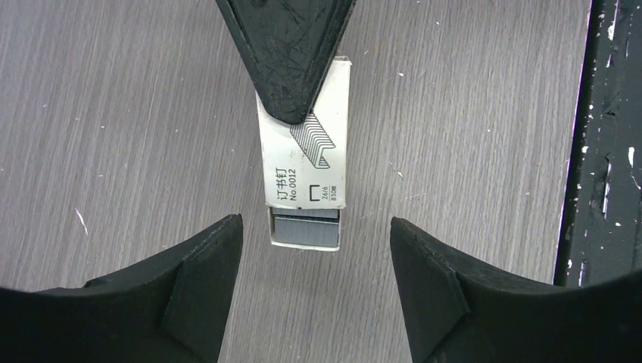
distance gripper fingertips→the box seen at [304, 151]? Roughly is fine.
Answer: 5 centimeters.
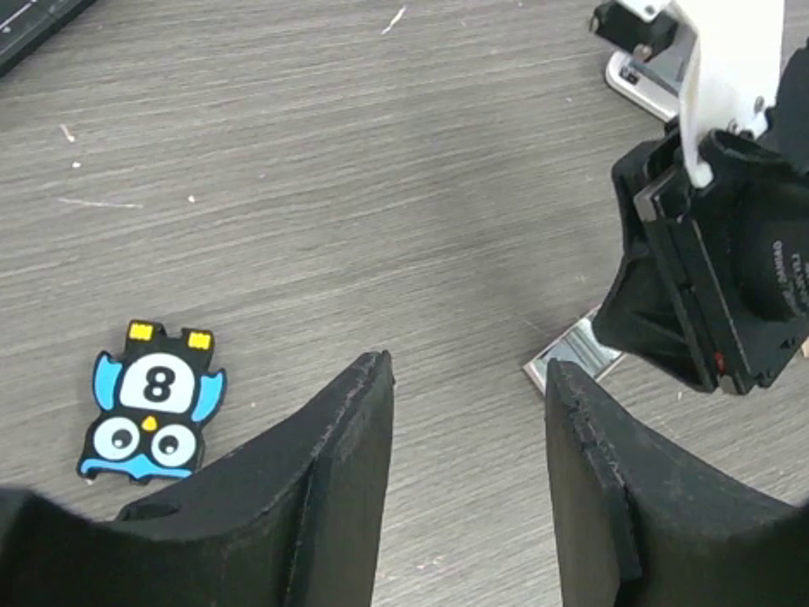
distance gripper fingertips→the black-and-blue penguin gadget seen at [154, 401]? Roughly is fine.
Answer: 22 centimeters.
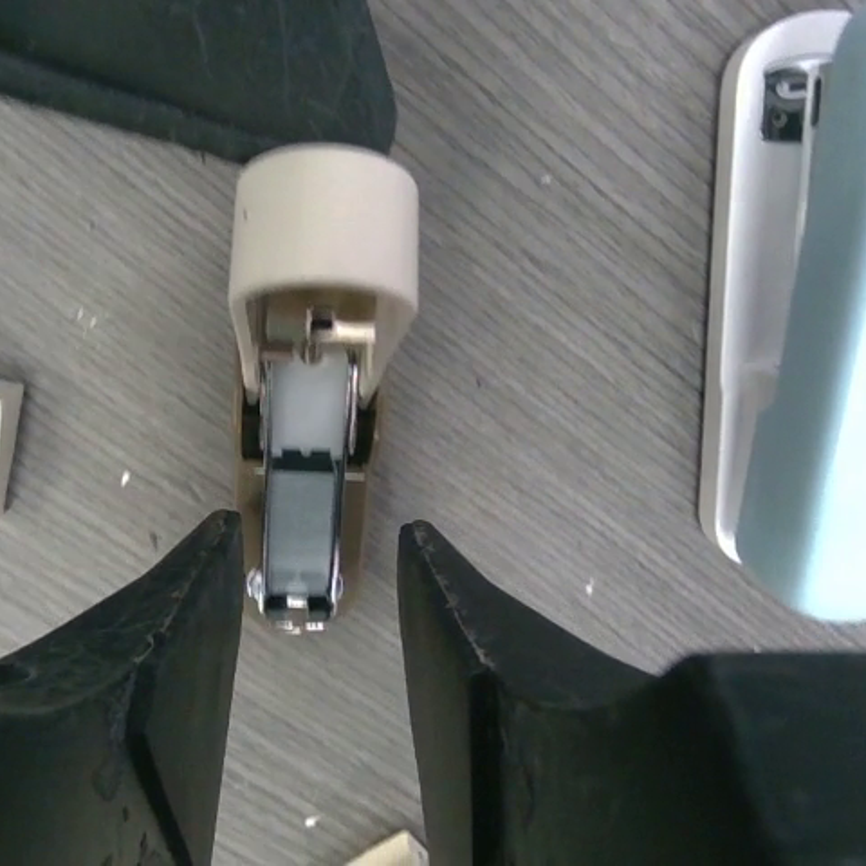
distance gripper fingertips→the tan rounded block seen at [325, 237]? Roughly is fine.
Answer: 7 centimeters.
